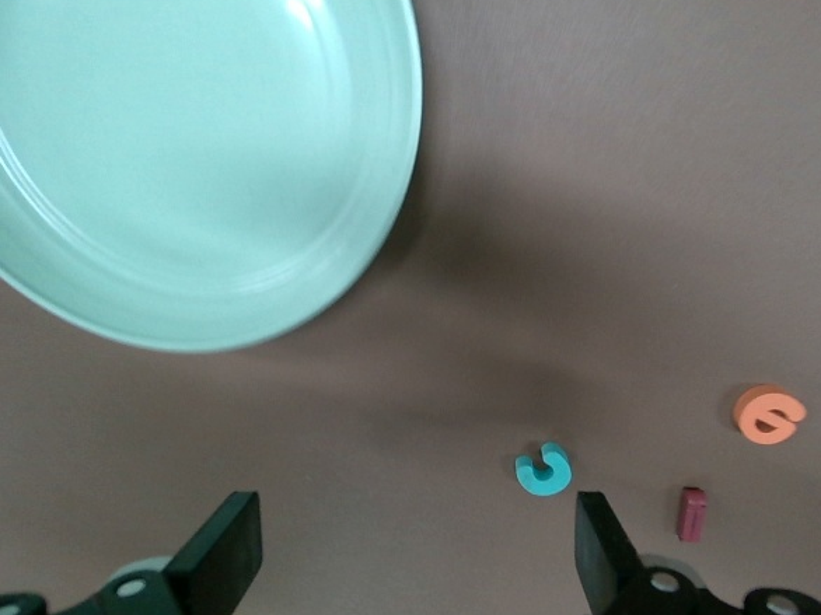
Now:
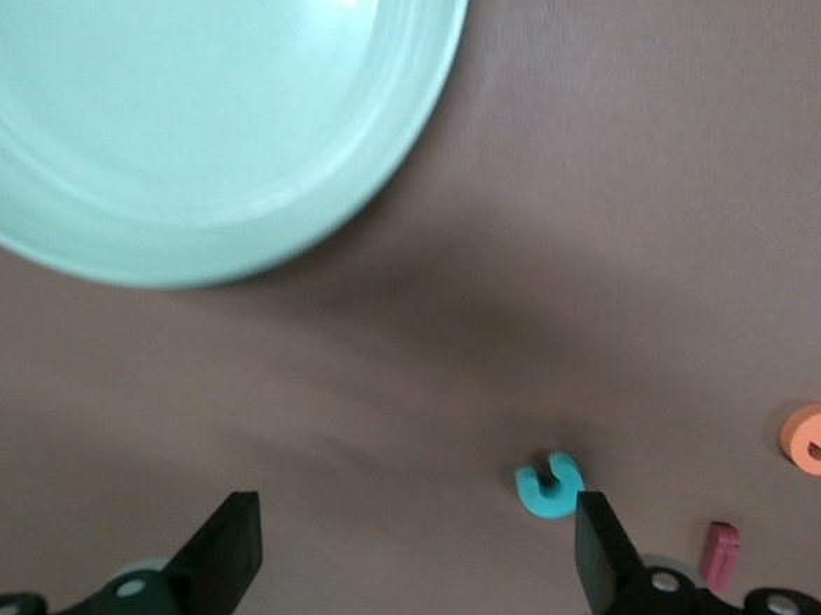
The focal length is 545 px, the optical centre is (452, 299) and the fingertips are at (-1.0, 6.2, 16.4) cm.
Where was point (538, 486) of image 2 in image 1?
[533, 471]
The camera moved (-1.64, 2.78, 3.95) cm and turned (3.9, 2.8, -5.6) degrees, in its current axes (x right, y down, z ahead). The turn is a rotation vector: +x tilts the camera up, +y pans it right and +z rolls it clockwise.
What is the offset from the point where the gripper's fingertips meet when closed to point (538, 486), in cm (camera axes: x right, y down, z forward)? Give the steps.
Same point in image 1: (533, 471)
Lens distortion: small
Corrected for the turn = (533, 471) rotated by (-3.9, -2.8, 5.6) degrees = (488, 518)
Parallax in x = 488 - 538 = -50 px
Pixels from centre = 488 - 452 = 36 px
Depth = (focal length × move right - pixels from centre × move ahead) / parallax = (545 × (-1.64) - 36 × 3.95) / (-50) = (-893.8 - 142.2) / (-50) = -1036 / (-50) = 20.7 cm
Right of the camera = (x - centre x) × depth / focal length = (538 - 452) × 20.7 / 545 = 3.3 cm
Down from the camera = (y - centre y) × depth / focal length = (486 - 299) × 20.7 / 545 = 7.1 cm
From the fingertips = (right, down, depth) - fingertips = (3.3, 7.1, 20.7) - (-1.0, 6.2, 16.4) = (4.3, 0.9, 4.3) cm
Between the fingers? no
